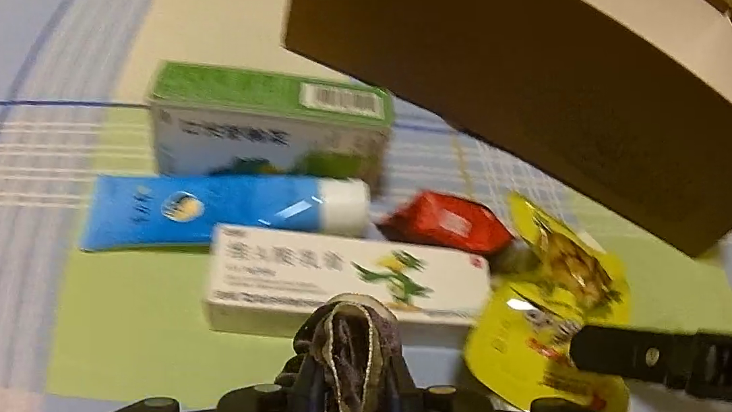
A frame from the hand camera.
Seen from the camera, does the checked cloth @ [0, 153] have to move closer or farther to get over to the dark purple scrunchie? Closer
Does the yellow snack pouch lie closer to the camera than the dark purple scrunchie, or farther from it? Farther
Judging by the photo, is the checked cloth @ [0, 153] more to the left or more to the right than the green box @ [270, 124]? Left
Relative to the brown open box @ [540, 85], which way is the blue tube in the photo: right or left? Left
Relative to the dark purple scrunchie, tell me if the brown open box @ [540, 85] is right or left in the image. Right
Quick one: the green box @ [270, 124] narrower than 0.8 inches? Write 1 for yes and 0 for no. 0
Horizontal centring check: should the yellow snack pouch move left or right, with the camera held still? Left
In the picture, is the checked cloth @ [0, 153] further left or further right than the red packet? Left
